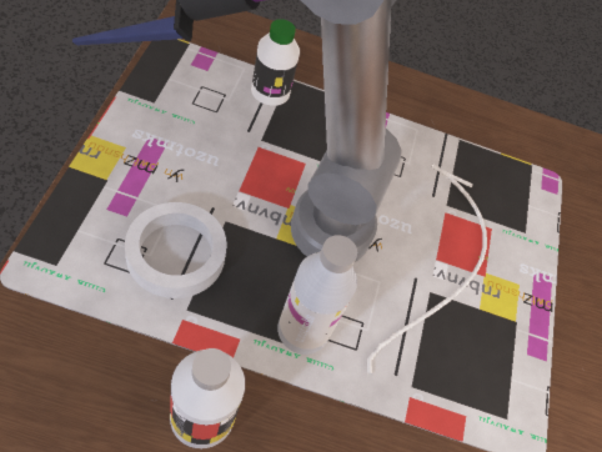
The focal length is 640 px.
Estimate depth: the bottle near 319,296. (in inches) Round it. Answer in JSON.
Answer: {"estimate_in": 22}
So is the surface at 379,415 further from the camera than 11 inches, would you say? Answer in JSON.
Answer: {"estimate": true}
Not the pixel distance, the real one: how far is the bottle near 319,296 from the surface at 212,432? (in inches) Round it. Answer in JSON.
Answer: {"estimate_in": 6}
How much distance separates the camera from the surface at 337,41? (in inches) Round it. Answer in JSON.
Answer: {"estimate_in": 20}
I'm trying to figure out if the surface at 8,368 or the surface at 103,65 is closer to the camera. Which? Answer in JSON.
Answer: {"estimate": "surface at 8,368"}
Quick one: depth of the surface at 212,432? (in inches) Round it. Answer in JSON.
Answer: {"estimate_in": 22}
